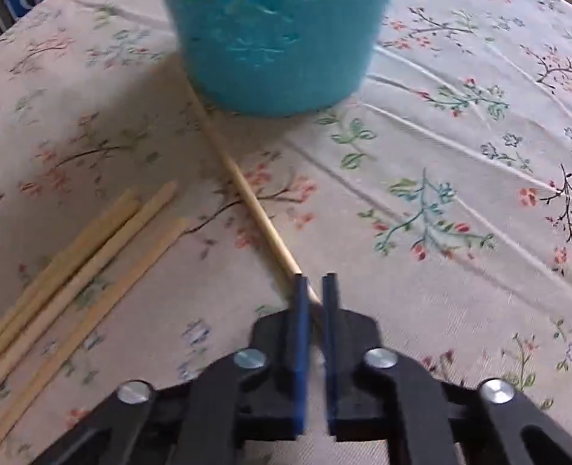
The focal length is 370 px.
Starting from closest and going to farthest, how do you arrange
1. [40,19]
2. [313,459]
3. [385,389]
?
[385,389]
[313,459]
[40,19]

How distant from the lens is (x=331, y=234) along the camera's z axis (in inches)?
5.79

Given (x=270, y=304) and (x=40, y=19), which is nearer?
(x=270, y=304)

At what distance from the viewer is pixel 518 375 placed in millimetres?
118

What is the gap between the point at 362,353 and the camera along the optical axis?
88 millimetres

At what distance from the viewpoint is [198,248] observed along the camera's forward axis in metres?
0.147

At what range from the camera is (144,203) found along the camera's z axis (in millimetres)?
156

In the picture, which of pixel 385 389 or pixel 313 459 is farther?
pixel 313 459

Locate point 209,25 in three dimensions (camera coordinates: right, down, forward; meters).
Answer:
(-0.030, -0.077, 0.123)

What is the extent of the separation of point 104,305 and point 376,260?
11.0 cm

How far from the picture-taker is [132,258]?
0.145 m

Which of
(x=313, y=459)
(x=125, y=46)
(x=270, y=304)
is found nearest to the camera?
(x=313, y=459)

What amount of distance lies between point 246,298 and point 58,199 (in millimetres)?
106

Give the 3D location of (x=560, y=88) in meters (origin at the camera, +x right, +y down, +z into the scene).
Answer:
(0.172, -0.087, 0.174)

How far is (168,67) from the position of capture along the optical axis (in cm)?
18.8

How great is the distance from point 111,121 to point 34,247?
7.6 cm

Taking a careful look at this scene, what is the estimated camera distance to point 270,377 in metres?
0.081

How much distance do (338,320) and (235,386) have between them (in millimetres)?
40

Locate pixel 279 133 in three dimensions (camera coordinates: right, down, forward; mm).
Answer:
(-3, -45, 168)

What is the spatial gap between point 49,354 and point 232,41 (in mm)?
148

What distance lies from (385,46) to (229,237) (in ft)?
0.463

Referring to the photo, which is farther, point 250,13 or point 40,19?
point 40,19

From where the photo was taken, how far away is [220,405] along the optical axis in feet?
0.223
